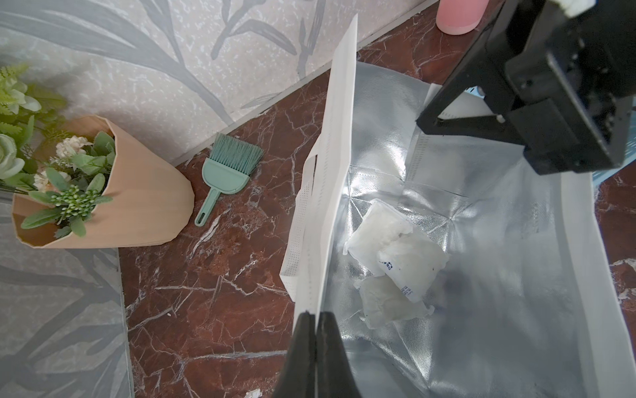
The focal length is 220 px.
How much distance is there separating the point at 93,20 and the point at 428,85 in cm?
45.1

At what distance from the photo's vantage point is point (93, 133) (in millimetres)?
384

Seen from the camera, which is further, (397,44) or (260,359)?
(397,44)

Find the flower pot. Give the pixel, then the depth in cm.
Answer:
[102, 203], 30.3 cm

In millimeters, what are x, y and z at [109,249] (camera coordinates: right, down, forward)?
(-519, 121, 557)

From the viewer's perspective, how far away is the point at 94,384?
417 mm

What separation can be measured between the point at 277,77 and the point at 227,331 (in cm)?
50.0

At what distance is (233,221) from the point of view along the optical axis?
45.5 centimetres

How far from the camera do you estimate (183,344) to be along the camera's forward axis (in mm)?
409

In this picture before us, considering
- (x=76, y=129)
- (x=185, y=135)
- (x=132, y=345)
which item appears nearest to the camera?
(x=76, y=129)

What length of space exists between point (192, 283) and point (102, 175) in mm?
234

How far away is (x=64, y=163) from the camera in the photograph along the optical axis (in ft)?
1.015

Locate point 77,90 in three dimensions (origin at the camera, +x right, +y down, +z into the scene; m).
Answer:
(-0.393, -0.165, 0.365)

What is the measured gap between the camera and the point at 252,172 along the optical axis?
47.6cm

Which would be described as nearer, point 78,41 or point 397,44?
point 78,41

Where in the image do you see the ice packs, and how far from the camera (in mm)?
(396, 261), 302 mm

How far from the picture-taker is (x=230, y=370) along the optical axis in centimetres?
37.7

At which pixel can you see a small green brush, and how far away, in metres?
[227, 169], 0.482 metres

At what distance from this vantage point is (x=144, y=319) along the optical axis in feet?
1.446

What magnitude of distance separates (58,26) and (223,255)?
0.391 metres
